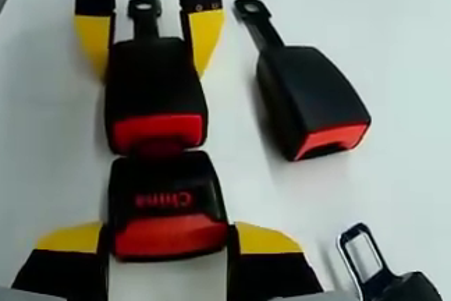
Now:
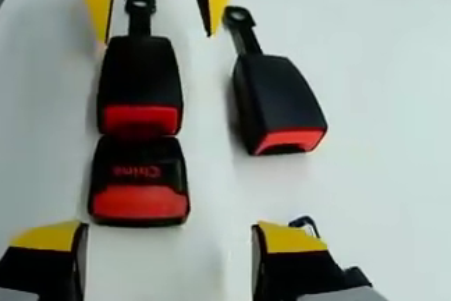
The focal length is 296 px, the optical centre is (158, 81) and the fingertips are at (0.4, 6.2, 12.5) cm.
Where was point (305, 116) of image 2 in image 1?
[346, 110]
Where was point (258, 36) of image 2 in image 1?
[274, 29]
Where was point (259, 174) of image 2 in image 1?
[301, 181]
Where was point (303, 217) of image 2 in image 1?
[356, 225]
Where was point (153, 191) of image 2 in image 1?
[186, 221]
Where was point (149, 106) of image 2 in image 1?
[167, 115]
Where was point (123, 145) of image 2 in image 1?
[142, 166]
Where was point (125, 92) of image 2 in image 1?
[138, 103]
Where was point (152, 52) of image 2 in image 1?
[163, 55]
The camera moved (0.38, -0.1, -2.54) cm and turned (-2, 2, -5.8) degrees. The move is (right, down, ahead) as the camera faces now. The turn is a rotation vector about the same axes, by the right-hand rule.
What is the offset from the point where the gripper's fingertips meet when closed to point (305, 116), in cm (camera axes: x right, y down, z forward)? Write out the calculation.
In image 1: (346, 110)
Lens distortion: too large to triangulate
Depth by eye ≈ 16.5 cm
Right of the camera ≈ 9.0 cm
Down from the camera ≈ 2.2 cm
Offset = (right, down, depth) − fingertips = (9.0, 2.2, 16.5) − (0.4, 6.2, 12.5) = (8.6, -4.0, 4.0) cm
Between the fingers? no
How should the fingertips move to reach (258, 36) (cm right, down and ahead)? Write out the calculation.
In image 1: (274, 29)
Lens distortion: too large to triangulate
Depth by eye ≈ 25.7 cm
Right of the camera ≈ 9.1 cm
Down from the camera ≈ -4.0 cm
Offset = (right, down, depth) − fingertips = (9.1, -4.0, 25.7) − (0.4, 6.2, 12.5) = (8.7, -10.2, 13.2) cm
Between the fingers? no
